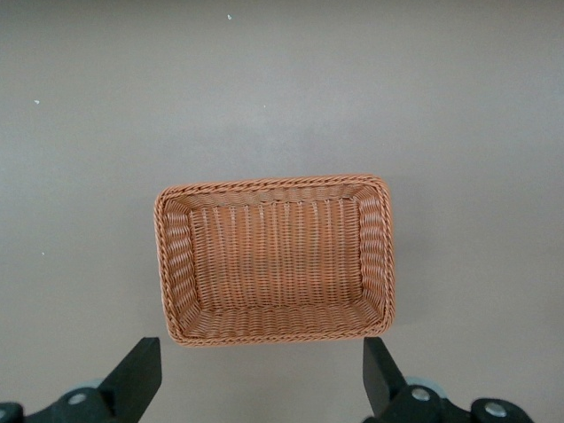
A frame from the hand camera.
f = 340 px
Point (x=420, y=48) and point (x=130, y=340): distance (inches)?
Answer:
26.4 inches
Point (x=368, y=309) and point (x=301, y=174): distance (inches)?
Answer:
9.4 inches
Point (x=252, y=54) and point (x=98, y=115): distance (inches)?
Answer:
10.3 inches
